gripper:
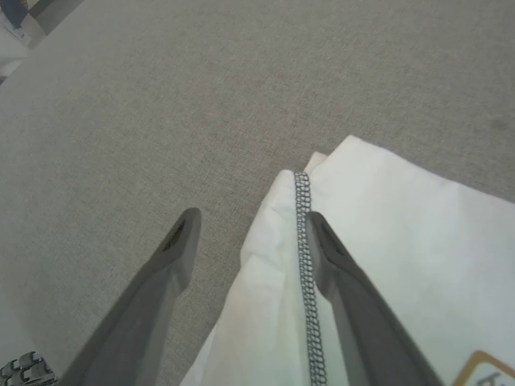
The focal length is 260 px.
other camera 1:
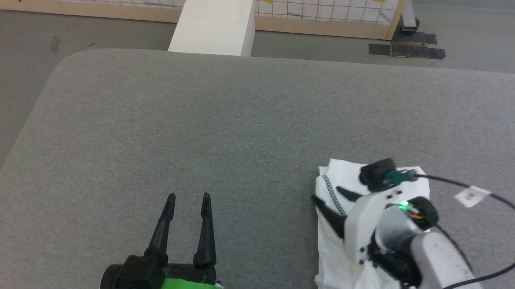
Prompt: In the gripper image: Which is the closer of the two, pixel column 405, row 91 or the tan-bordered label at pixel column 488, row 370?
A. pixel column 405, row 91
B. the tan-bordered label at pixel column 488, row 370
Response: B. the tan-bordered label at pixel column 488, row 370

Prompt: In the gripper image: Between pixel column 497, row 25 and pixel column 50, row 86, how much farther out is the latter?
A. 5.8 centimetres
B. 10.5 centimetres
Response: B. 10.5 centimetres

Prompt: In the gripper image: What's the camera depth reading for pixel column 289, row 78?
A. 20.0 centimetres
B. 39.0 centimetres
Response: A. 20.0 centimetres

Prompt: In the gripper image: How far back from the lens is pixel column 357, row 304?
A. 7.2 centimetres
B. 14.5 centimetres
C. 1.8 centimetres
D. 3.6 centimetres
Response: A. 7.2 centimetres

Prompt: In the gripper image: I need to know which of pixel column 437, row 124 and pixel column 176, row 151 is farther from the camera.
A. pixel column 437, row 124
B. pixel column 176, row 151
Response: B. pixel column 176, row 151

